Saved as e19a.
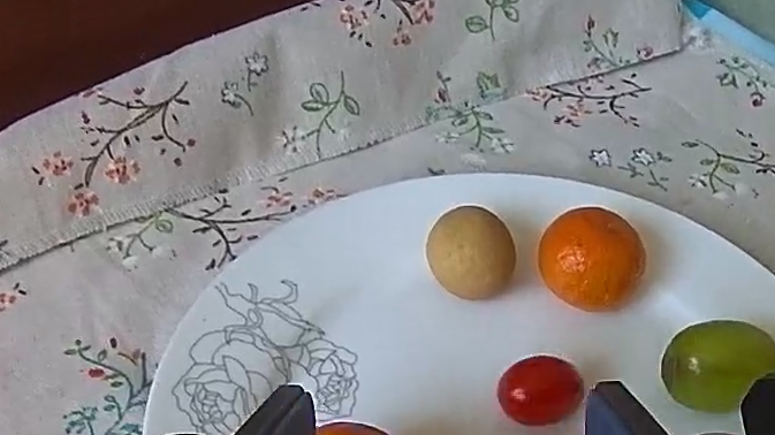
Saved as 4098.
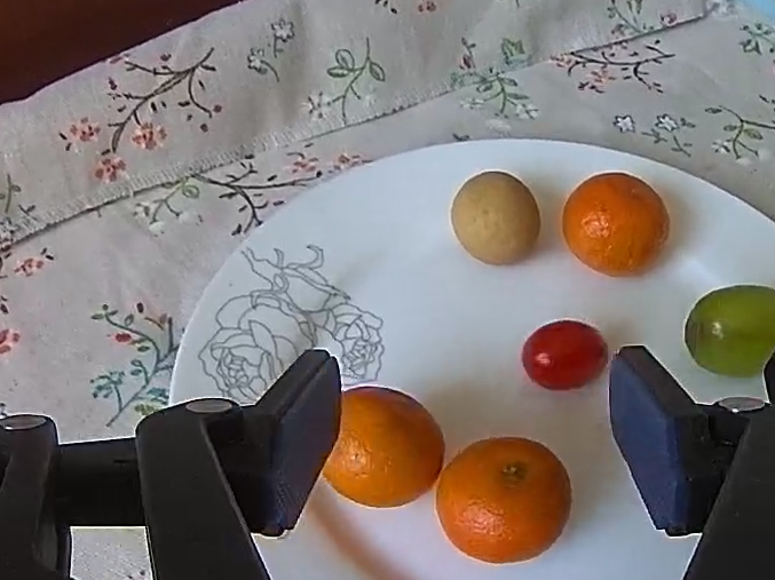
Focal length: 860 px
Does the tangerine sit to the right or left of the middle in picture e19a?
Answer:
right
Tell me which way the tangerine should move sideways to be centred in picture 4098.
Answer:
left
